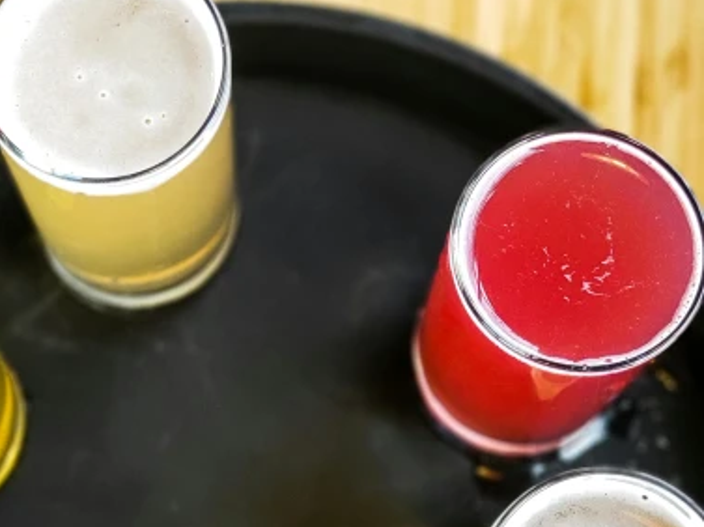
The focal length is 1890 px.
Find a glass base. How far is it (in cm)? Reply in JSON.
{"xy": [505, 445], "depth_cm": 47.9}
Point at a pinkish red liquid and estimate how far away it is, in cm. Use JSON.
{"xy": [555, 290], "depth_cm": 43.7}
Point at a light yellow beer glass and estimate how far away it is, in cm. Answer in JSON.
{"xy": [116, 124], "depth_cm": 44.4}
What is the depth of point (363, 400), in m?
0.491
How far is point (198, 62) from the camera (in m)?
0.445
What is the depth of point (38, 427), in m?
0.493
